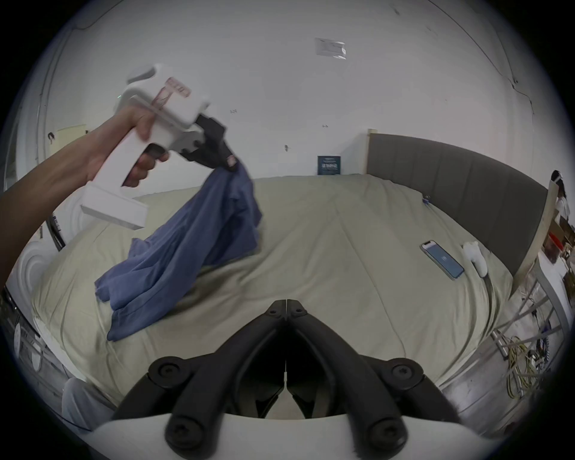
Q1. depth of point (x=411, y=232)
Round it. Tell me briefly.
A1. Approximately 43 cm.

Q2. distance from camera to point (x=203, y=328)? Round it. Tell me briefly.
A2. Looks like 22 cm.

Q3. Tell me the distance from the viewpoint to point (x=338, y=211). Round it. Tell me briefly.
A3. About 55 cm.

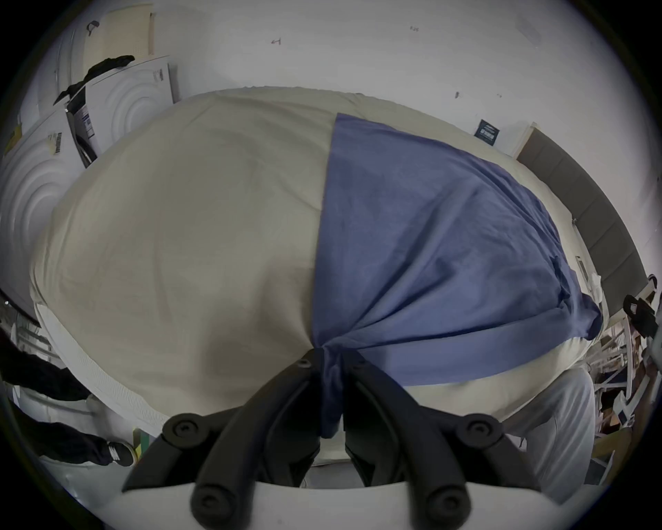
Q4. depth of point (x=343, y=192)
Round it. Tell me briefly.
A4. Approximately 20 cm.

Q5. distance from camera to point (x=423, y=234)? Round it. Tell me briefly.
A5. Looks like 19 cm.

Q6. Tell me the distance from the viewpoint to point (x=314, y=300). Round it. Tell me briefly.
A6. About 14 cm.

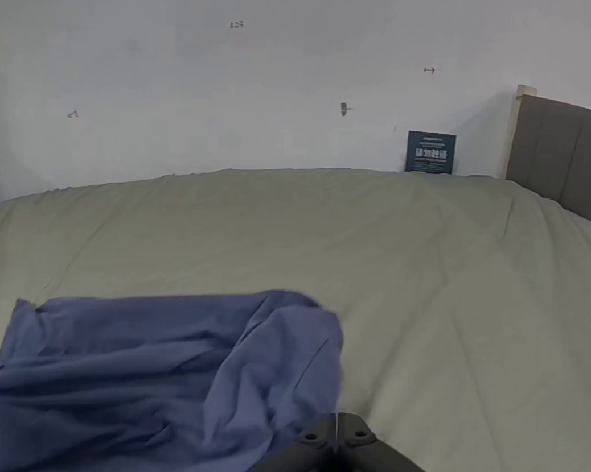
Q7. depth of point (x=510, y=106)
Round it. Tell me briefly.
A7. Approximately 92 cm.

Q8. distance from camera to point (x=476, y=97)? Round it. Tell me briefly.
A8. Looks like 93 cm.

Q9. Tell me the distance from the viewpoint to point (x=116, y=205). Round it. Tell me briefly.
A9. About 77 cm.

